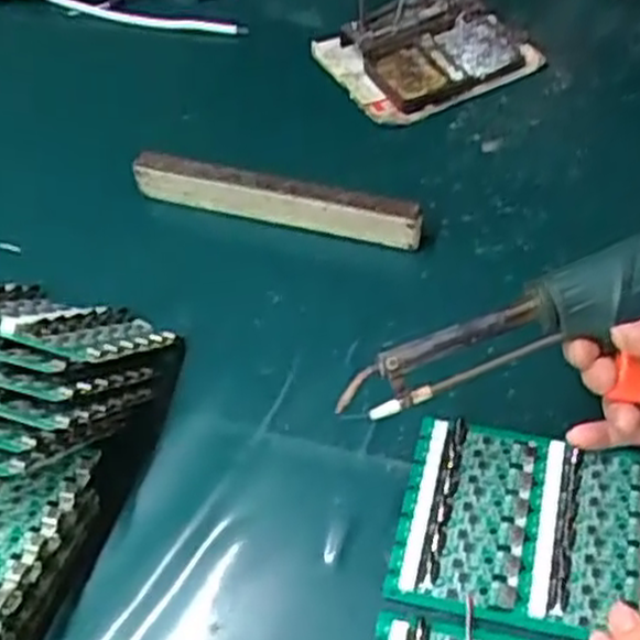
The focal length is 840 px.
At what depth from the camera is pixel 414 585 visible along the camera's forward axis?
0.406 m

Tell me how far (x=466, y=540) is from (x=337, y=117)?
574mm

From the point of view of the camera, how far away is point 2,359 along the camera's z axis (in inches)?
16.90

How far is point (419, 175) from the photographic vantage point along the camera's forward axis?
579mm

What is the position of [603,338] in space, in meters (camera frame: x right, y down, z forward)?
(0.139, 0.009, 0.409)

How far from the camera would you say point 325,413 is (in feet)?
1.556

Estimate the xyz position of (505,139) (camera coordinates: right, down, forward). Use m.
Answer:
(0.130, -0.127, 0.593)

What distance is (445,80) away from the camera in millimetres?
620

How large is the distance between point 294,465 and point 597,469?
0.529 feet

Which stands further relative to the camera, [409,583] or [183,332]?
[183,332]

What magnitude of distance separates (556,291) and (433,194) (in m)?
0.181

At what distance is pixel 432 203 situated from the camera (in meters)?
0.556

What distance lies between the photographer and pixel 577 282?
40.2cm

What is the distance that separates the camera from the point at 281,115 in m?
0.861

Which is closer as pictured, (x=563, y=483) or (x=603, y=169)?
(x=563, y=483)

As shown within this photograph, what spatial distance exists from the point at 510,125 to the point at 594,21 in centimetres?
12.6

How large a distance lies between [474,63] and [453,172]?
98mm

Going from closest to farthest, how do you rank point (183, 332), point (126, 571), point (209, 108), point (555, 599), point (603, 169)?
point (555, 599), point (126, 571), point (183, 332), point (603, 169), point (209, 108)

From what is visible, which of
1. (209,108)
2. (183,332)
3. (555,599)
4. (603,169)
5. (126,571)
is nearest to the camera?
(555,599)

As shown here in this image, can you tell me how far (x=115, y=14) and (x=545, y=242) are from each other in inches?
16.61

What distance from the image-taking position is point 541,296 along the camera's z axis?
404 mm

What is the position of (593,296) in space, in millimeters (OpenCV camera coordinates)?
(131, -11, 401)
